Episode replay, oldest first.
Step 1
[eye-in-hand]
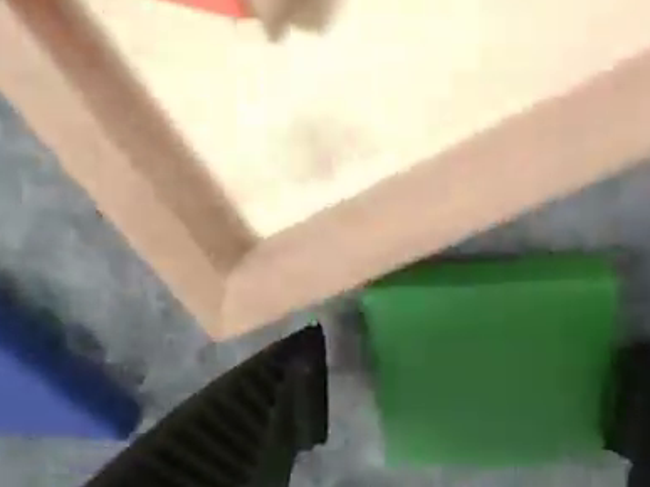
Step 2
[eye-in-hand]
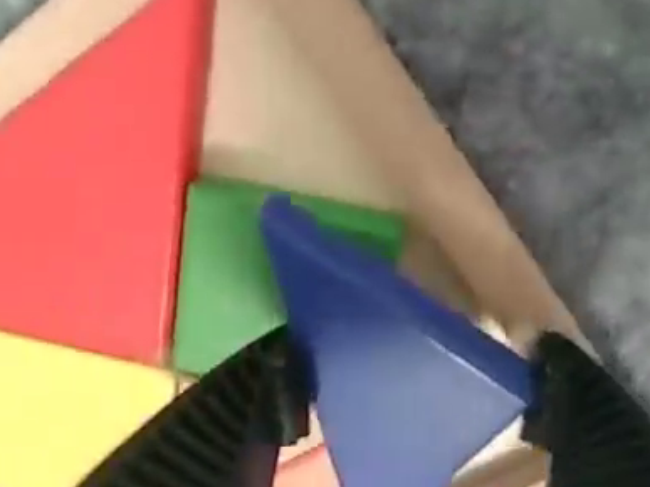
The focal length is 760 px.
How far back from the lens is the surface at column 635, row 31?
Around 113 millimeters.
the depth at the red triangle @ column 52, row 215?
Around 139 millimeters.
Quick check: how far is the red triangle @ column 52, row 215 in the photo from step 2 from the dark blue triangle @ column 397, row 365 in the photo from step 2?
Around 68 millimeters.
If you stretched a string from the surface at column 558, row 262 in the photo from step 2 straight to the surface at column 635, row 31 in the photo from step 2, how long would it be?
Around 40 millimeters.
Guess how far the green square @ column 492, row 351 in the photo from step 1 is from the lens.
Around 116 millimeters.
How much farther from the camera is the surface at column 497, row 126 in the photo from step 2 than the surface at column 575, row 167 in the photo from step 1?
26 millimeters.
